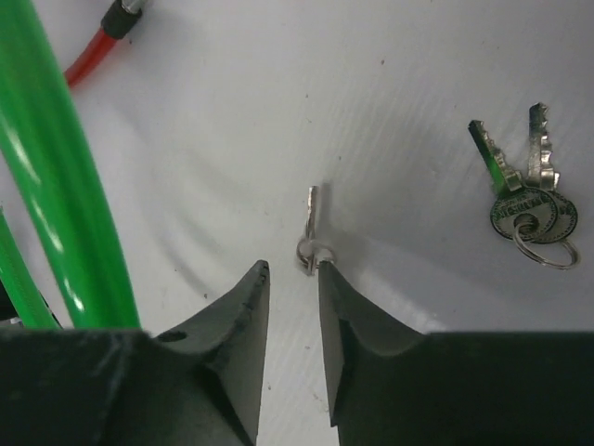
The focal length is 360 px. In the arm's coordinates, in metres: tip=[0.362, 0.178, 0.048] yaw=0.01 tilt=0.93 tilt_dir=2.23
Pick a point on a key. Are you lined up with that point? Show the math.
Key: pixel (521, 203)
Going straight down, the gripper lands at: (333, 253)
Offset right in the image ≈ 0.075 m
Offset up in the image ≈ 0.030 m
Image right, in the arm's axes = (cos(yaw), sin(yaw)) = (cos(0.01), sin(0.01)) = (1.000, 0.010)
Image up, in the arm's axes = (-sin(yaw), cos(yaw)) = (-0.010, 1.000)
Move = offset right · image right + offset up · image up = 0.075 · (1.000, 0.010) + 0.030 · (-0.010, 1.000) = (0.075, 0.031) m
Target = tip + move = (0.362, 0.178) + (0.075, 0.031) = (0.437, 0.209) m
Length of the move = √(0.075² + 0.031²) = 0.081 m
Lined up (within 0.02 m)? 0.081 ≥ 0.02, so no
